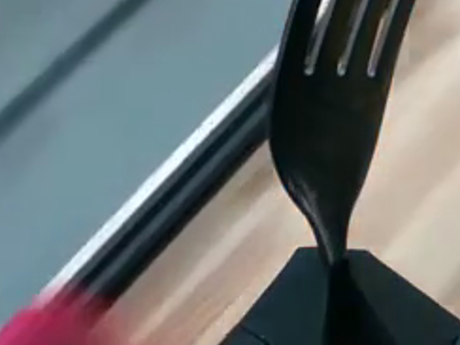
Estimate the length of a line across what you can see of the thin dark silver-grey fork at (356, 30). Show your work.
Physical span: about 2.0 cm
Endpoints: (290, 9), (400, 44)
Span in the image = sqrt((400 - 290)^2 + (44 - 9)^2) = 115 px
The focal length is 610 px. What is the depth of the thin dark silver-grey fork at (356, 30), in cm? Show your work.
Distance from the camera = focal length * physical span / span in the image = 610 * 2.0 / 115 = 10.6 cm
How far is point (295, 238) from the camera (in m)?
0.330
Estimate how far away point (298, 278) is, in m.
0.091
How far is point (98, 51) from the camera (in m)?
1.616
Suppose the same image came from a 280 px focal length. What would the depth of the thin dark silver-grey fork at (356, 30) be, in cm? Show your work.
Distance from the camera = focal length * physical span / span in the image = 280 * 2.0 / 115 = 4.9 cm
